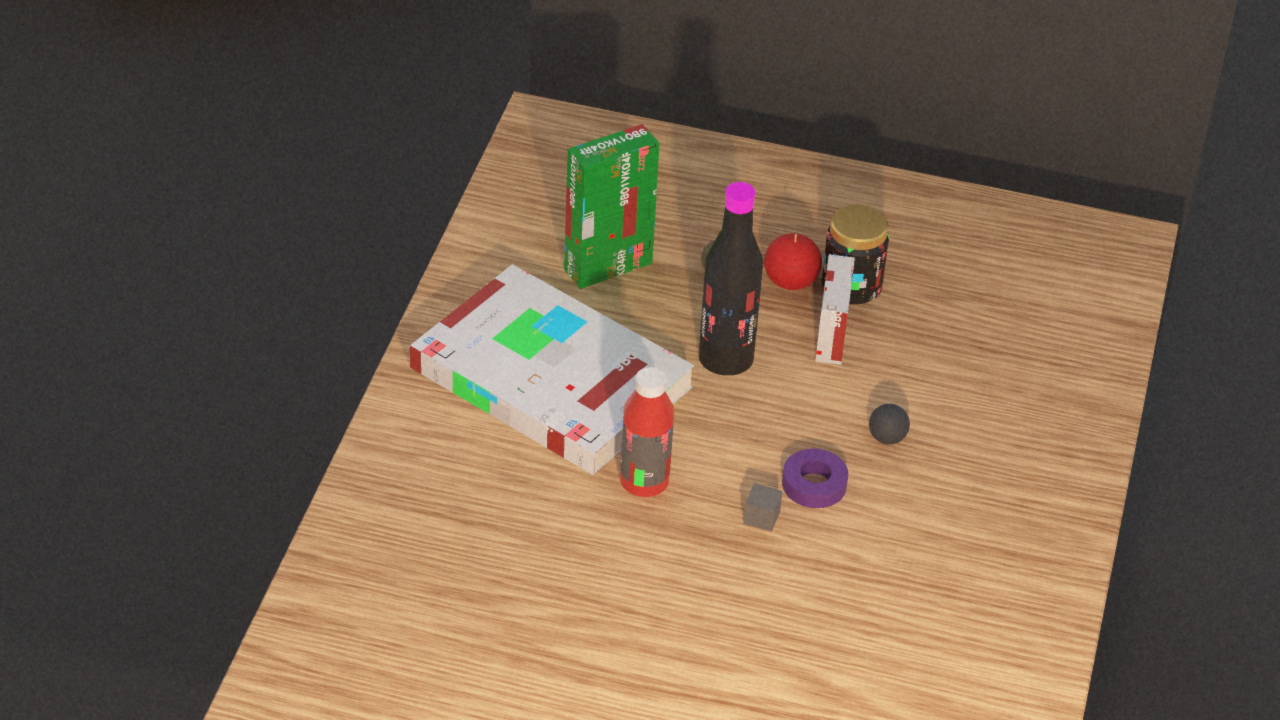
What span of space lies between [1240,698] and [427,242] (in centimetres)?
134.8

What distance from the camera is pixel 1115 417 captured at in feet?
9.568

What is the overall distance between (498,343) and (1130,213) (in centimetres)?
84.3

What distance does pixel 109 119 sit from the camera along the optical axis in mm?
4208

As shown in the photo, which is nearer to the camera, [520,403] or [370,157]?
[520,403]

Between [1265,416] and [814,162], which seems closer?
[814,162]

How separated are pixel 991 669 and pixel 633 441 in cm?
42.0

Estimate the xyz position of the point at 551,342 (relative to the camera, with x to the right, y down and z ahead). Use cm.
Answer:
(-9.4, -1.9, 291.8)

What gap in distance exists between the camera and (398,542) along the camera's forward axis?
2.744 m

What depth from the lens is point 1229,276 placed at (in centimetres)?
405.2

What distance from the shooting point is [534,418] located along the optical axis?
283.5 cm

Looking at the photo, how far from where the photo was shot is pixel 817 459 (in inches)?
111.25

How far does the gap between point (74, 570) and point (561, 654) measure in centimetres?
110.6

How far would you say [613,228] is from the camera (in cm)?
299.2

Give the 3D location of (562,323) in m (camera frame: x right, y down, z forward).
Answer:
(-0.083, -0.039, 2.940)

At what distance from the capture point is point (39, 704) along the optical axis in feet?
11.088

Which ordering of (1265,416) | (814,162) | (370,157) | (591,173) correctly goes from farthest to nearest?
(370,157) → (1265,416) → (814,162) → (591,173)
